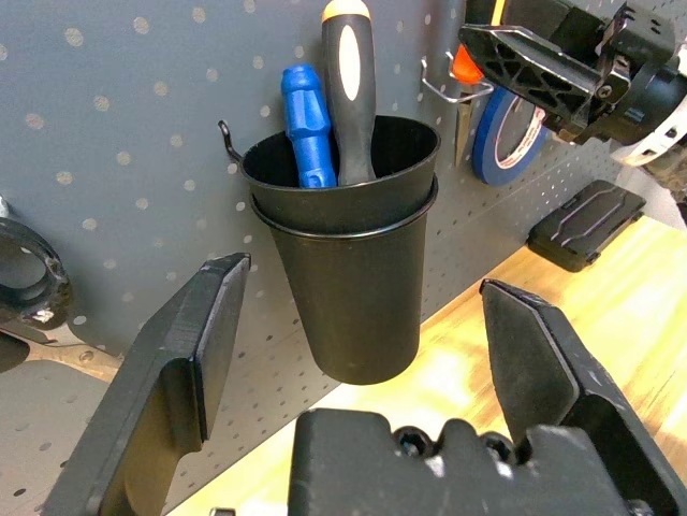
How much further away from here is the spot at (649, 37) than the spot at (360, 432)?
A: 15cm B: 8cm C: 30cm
A
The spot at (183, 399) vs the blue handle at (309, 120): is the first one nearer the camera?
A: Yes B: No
A
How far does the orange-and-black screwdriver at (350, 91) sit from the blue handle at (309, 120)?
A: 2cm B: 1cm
A
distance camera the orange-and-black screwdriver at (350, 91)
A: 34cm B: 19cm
B
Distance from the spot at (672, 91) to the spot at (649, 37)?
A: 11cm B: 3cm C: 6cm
B
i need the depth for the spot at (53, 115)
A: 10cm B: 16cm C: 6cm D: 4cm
B
